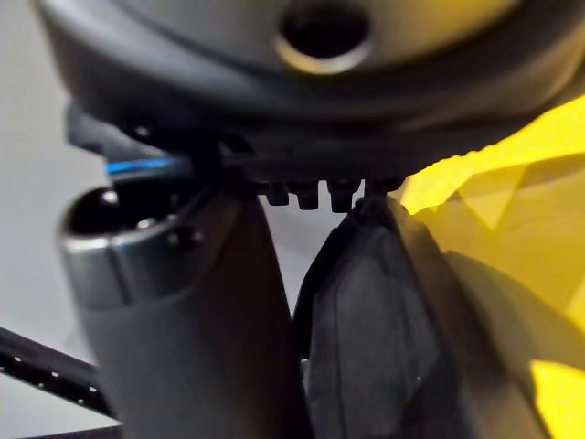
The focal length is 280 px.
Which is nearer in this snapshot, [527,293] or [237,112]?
[237,112]

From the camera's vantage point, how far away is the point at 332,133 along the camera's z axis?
0.207 feet

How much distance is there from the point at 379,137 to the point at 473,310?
5.1 centimetres

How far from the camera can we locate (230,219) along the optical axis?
6.3 centimetres

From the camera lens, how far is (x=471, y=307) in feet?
0.25

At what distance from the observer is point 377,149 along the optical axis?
2.69 inches

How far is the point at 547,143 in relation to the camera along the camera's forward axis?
10.3 cm

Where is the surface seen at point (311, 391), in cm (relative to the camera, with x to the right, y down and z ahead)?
(0.4, 4.9, 8.1)

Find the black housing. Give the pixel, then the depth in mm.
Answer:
(311, 101), 57 mm

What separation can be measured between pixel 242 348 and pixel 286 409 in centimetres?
2.1

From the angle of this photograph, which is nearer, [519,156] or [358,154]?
[358,154]

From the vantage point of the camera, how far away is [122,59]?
52mm

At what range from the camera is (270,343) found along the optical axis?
6.9cm

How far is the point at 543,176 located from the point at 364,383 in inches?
3.81

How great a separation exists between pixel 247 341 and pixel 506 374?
5.8 centimetres

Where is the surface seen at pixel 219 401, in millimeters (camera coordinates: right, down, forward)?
(-16, 37, 58)

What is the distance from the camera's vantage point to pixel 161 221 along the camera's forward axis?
0.05m

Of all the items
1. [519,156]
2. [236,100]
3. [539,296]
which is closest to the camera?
[236,100]
